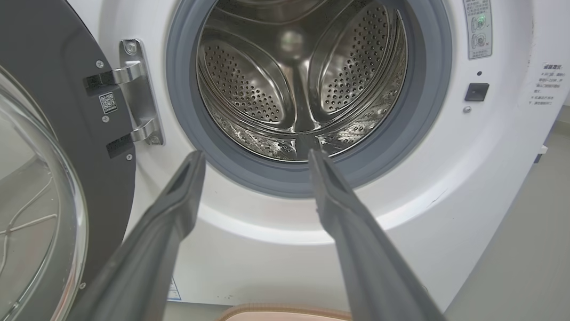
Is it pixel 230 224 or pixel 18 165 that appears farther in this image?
pixel 230 224

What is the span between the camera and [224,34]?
0.633 metres

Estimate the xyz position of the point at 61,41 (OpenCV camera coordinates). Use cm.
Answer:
(-19.9, -10.5, 20.8)

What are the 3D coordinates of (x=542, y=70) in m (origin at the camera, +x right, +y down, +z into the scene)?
(0.280, -0.098, 0.291)

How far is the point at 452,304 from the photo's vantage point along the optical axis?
60.2cm

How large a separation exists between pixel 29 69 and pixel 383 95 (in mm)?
676

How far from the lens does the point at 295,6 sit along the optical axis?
597 millimetres

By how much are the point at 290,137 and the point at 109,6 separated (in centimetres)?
55.3

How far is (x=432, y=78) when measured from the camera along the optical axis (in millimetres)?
314

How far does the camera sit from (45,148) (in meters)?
0.163

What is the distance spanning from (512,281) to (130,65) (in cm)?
87.8

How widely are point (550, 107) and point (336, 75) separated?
0.451 metres

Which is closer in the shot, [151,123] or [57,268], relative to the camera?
[57,268]

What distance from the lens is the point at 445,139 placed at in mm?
361

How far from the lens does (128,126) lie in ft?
0.971

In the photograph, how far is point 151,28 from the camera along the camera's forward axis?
0.283 m

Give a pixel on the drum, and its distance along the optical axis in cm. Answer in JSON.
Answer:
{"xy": [296, 63], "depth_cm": 67.0}

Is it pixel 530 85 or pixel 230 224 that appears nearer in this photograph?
pixel 530 85
